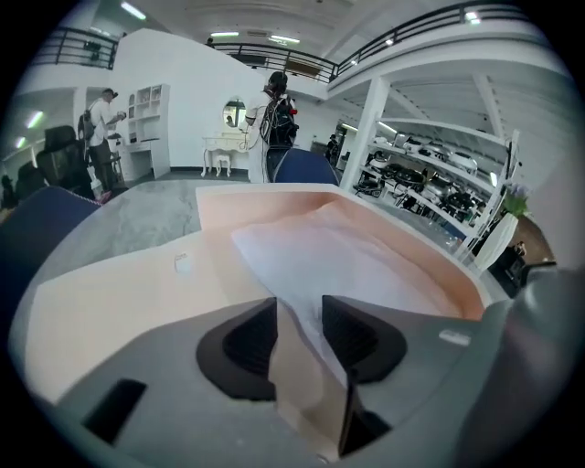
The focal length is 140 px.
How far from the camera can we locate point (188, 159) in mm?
2409

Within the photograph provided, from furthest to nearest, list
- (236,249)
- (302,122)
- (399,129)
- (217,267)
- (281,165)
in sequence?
(302,122) → (399,129) → (281,165) → (236,249) → (217,267)

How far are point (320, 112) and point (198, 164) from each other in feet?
14.389

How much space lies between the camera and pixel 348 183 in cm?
238.7

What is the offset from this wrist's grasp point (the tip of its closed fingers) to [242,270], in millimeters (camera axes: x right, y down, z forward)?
(-60, -15, 17)

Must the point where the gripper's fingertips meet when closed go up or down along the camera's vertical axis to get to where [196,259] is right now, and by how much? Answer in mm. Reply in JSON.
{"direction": "up", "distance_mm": 24}

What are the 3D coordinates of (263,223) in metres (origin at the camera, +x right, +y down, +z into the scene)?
(-0.045, -0.011, 0.190)

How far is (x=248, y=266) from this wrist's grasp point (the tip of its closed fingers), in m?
0.063

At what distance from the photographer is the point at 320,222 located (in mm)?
208

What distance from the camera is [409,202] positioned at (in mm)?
1803

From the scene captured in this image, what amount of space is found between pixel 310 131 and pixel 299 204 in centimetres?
560.0

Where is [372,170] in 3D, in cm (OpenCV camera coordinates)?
(116.9, -93.4, 186.8)

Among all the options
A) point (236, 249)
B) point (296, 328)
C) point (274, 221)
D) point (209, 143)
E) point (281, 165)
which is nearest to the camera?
point (296, 328)

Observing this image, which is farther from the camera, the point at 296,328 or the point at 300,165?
the point at 300,165

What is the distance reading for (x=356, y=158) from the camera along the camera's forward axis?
84.54 inches

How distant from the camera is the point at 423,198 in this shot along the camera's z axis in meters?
1.119

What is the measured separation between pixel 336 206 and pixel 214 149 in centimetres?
284.9

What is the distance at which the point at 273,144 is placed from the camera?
1.124 metres

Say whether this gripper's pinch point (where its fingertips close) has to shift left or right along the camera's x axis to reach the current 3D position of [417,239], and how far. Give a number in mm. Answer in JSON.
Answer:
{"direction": "right", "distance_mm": 143}

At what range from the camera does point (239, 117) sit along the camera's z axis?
86.57 inches

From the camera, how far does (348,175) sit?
2337 mm

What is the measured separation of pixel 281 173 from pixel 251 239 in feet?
2.369

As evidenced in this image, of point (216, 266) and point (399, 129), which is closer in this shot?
point (216, 266)

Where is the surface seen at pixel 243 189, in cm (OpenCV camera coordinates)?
(-6.5, -5.1, 16.0)

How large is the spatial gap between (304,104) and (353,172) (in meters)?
3.698

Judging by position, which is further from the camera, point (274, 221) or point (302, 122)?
point (302, 122)

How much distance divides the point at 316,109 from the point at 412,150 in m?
4.418
